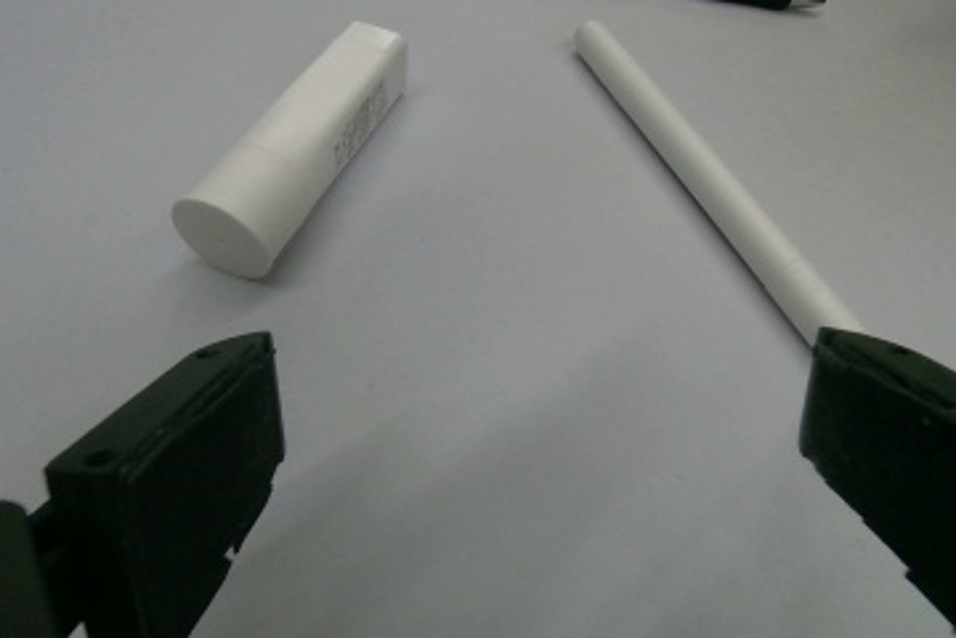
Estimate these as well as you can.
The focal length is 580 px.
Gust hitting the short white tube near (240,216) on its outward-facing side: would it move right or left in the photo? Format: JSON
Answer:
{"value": "right"}
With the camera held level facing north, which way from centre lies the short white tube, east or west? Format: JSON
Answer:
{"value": "west"}
